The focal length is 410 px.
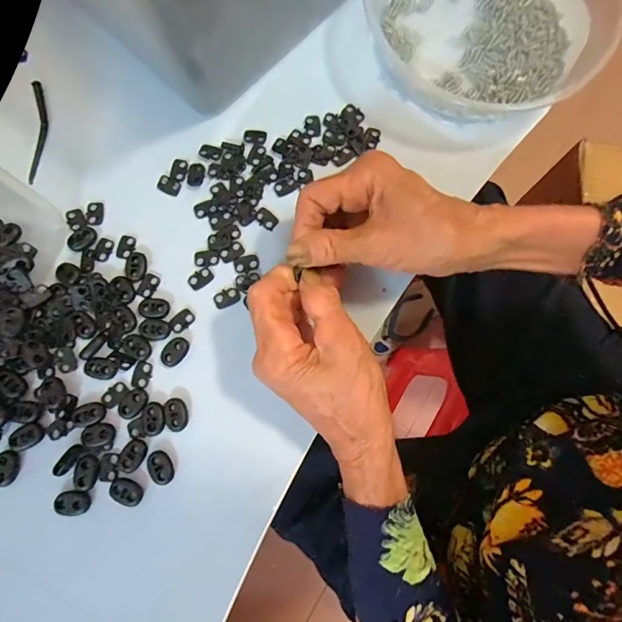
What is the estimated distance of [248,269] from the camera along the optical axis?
0.307 metres

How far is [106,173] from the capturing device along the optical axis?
0.322 meters

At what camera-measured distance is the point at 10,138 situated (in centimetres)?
32.7

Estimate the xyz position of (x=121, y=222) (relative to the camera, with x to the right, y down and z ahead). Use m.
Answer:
(-0.145, -0.068, 0.315)

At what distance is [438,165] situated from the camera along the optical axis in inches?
12.93

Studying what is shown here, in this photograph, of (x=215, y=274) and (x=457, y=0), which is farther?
(x=457, y=0)

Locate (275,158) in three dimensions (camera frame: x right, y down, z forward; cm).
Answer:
(-2.8, -12.0, 32.4)

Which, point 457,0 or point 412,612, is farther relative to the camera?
point 457,0

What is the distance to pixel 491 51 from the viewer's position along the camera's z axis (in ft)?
1.091

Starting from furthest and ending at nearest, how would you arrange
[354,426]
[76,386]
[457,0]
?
[457,0] > [76,386] > [354,426]

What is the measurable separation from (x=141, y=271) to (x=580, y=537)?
331 millimetres

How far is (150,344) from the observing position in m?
0.293

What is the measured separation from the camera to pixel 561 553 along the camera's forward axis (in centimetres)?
23.0

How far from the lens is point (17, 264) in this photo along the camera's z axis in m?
0.290

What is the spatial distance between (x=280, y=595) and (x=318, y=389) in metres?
0.964

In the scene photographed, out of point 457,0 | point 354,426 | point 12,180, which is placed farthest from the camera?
point 457,0

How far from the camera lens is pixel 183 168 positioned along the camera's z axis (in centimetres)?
32.4

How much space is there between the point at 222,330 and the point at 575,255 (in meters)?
0.236

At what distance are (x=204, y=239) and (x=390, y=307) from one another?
0.486 ft

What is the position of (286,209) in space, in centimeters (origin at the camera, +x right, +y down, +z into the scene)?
(-1.9, -7.7, 31.6)

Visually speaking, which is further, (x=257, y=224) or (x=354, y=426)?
(x=257, y=224)

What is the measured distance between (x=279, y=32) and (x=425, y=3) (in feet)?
0.418

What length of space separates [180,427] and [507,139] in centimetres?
32.1
